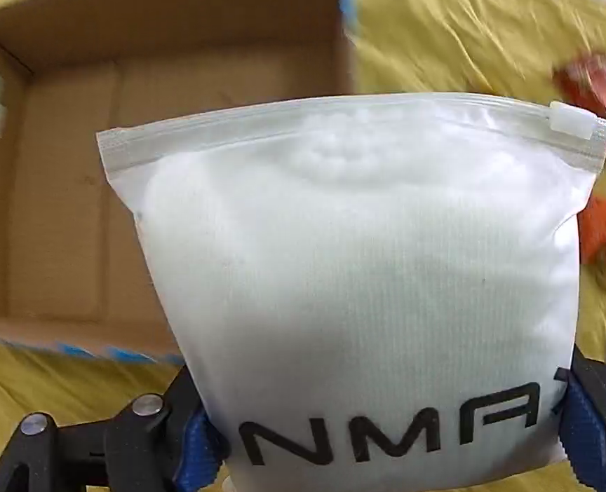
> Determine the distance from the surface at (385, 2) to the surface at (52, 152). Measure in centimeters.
33.5 cm
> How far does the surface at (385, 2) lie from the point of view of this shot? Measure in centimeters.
33.8 cm
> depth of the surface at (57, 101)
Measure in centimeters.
35.2 cm
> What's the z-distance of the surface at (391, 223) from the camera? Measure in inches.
3.0 in
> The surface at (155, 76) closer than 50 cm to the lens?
Yes
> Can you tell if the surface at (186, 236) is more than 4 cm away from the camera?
Yes
